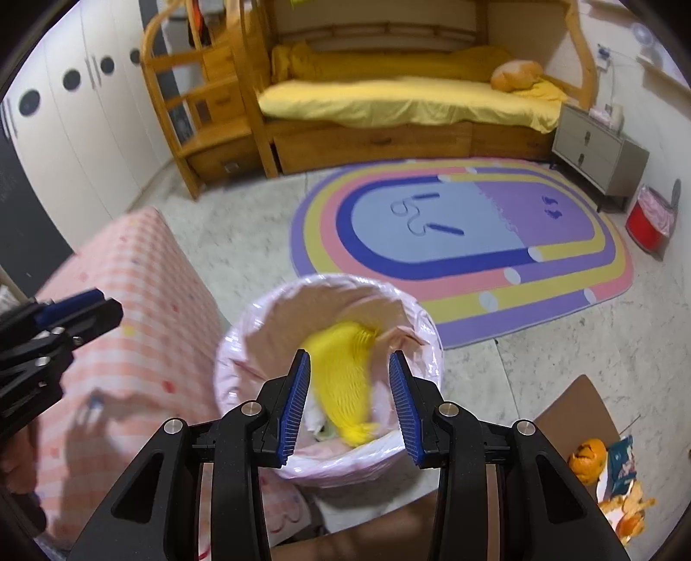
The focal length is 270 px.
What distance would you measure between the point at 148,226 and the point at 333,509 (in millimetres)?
632

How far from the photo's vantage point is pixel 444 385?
0.530m

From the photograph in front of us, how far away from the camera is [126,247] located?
287 mm

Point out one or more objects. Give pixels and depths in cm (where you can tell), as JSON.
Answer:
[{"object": "yellow foam net", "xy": [340, 367]}, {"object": "pink bag", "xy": [276, 302], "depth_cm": 37.0}]

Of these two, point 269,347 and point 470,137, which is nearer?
point 269,347

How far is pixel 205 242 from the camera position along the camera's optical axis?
938mm

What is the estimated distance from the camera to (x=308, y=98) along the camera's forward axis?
88.6cm

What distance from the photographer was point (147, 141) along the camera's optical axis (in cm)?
133.7

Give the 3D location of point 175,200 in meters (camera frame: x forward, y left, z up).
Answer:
(1.257, 1.023, 0.544)

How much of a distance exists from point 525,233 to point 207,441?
1016mm

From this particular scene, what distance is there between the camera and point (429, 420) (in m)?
0.073

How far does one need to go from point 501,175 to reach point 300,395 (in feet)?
4.357

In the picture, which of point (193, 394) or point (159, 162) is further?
point (159, 162)

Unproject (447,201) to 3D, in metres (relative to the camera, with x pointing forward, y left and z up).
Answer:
(0.916, -0.370, 0.347)

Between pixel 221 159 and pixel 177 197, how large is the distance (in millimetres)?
407

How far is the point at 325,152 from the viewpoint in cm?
108.5

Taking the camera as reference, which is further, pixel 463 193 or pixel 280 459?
pixel 463 193

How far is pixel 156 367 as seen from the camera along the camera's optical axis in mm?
217
